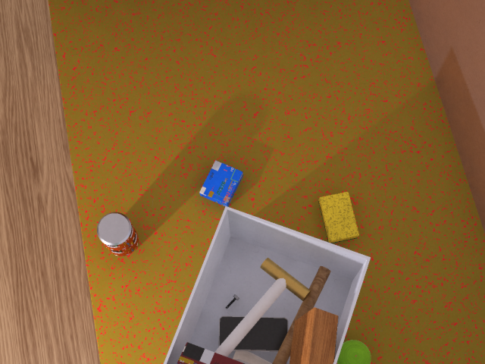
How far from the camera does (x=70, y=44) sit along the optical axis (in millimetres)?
1816

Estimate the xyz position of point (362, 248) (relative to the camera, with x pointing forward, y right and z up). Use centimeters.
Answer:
(164.1, 27.0, -14.9)

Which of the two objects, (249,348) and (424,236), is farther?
(424,236)

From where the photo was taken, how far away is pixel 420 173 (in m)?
1.695

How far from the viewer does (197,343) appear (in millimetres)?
1577

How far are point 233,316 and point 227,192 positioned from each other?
28.9 cm

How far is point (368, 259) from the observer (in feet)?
4.622

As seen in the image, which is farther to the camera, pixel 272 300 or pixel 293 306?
pixel 293 306

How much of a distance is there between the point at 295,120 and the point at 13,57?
1304 mm

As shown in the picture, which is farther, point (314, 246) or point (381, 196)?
point (381, 196)

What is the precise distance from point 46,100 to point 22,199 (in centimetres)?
36.2

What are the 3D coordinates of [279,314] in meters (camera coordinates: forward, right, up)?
(1.594, 0.080, -0.289)

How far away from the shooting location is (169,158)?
171.6cm

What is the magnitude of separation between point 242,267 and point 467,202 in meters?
0.539

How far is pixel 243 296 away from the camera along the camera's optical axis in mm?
1608

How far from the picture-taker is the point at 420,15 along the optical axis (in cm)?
177.4

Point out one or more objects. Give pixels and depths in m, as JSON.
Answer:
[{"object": "phone", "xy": [259, 336], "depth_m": 1.516}, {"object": "box", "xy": [221, 183], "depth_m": 1.666}]

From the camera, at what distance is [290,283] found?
146.0 cm
